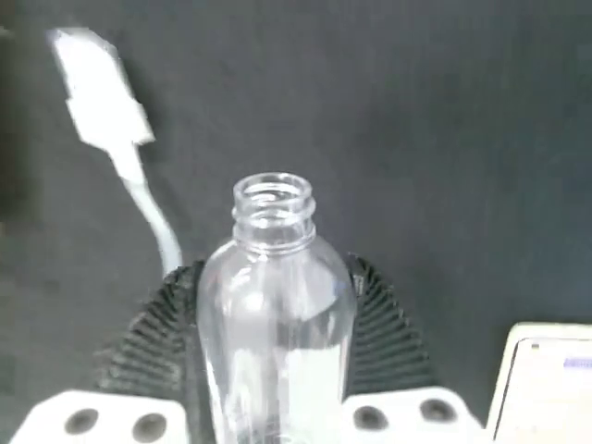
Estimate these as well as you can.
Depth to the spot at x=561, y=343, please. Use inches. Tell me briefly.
Measured from the camera, the spot at x=561, y=343 is 9.1 in away.
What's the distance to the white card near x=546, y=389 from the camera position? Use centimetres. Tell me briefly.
The white card near x=546, y=389 has a depth from the camera of 23.8 cm.
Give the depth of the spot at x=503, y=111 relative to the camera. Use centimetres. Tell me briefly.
The z-distance from the camera to the spot at x=503, y=111 is 19.7 cm.
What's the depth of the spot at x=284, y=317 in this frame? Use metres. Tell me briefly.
In camera coordinates, the spot at x=284, y=317 has a depth of 0.107 m.
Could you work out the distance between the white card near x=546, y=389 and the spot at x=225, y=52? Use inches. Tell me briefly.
distance from the white card near x=546, y=389 to the spot at x=225, y=52 is roughly 9.8 in
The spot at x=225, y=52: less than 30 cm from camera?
Yes.
